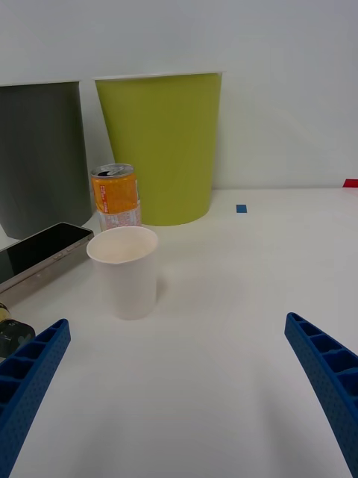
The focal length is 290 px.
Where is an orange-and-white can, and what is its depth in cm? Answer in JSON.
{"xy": [116, 198], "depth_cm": 33.5}
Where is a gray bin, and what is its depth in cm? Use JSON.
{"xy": [39, 153], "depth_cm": 41.5}
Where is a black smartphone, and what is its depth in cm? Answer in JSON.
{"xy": [41, 250], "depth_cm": 37.2}
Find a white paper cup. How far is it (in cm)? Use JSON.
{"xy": [127, 270], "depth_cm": 27.0}
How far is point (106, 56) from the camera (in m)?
0.53
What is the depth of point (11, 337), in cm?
24.5
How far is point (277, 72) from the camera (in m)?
0.51
